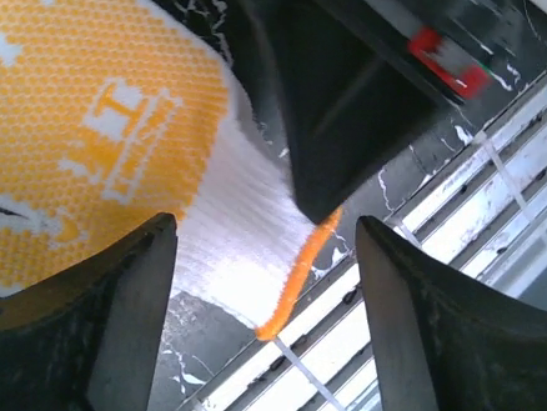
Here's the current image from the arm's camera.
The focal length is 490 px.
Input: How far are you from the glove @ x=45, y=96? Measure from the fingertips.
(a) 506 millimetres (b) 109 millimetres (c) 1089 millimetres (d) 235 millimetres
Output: (b) 109 millimetres
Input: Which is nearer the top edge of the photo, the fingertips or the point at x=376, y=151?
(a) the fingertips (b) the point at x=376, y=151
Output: (b) the point at x=376, y=151
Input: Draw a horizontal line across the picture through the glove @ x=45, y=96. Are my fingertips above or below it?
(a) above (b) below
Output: (b) below
